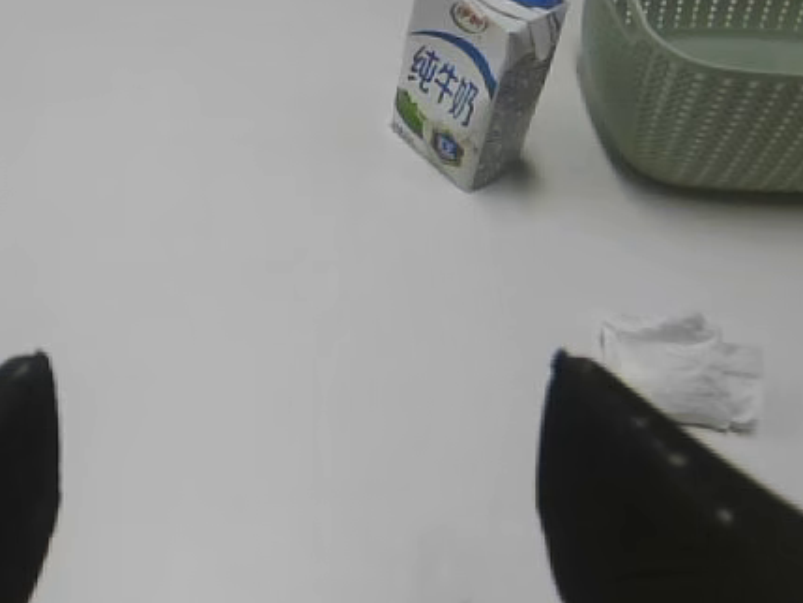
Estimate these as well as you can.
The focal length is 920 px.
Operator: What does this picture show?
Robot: A white surface holds a milk carton, part of a green basket and a crumpled white tissue or cloth, with dark gripper fingers at the lower edges.
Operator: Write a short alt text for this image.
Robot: Gripper's view of a pale tabletop with a few household items on it.
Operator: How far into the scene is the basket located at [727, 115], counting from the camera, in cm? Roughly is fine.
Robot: Judging by eye, the basket located at [727, 115] is 43 cm from the camera.
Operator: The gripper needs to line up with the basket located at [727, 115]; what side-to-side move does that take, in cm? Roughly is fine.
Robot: The left/right displacement of the basket located at [727, 115] relative to the tool tip is 20 cm to the right.
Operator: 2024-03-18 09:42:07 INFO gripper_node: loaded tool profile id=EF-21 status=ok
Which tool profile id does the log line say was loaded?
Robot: The log line says the tool profile id was EF-21.
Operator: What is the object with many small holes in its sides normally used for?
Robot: It is normally used for holding or storing things.
